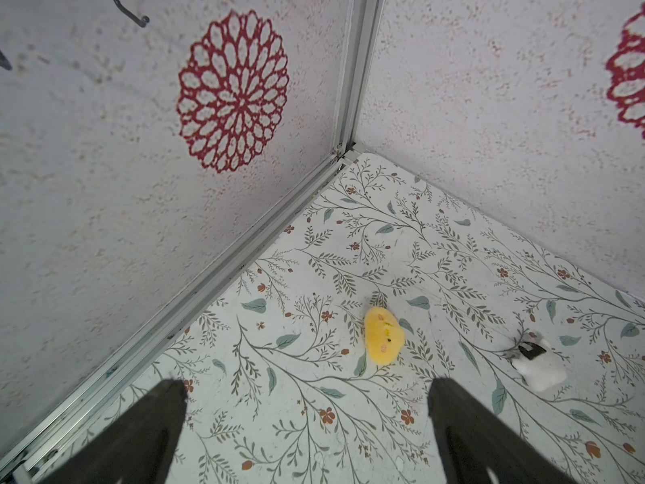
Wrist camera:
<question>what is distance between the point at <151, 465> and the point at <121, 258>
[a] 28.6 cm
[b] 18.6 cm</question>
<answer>a</answer>
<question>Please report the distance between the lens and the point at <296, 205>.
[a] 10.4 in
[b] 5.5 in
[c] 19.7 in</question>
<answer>c</answer>
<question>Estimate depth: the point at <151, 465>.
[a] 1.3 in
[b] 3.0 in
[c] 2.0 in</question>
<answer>b</answer>
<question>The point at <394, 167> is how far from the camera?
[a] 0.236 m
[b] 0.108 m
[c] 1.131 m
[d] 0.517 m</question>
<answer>d</answer>
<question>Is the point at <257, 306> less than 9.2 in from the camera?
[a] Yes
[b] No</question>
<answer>b</answer>
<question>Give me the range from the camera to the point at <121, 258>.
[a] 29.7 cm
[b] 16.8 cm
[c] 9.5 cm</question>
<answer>a</answer>
